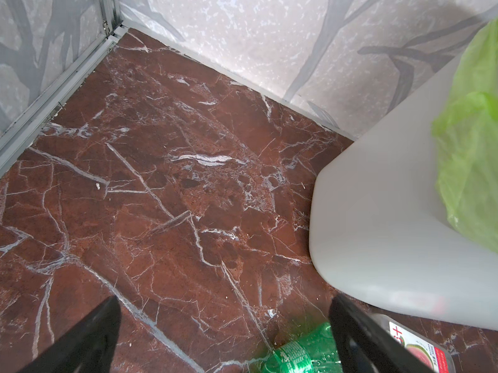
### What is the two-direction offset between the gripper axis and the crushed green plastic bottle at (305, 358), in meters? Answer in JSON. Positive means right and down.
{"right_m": 0.091, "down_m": 0.177}

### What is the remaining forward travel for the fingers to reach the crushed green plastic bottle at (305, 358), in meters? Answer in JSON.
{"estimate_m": 0.069}

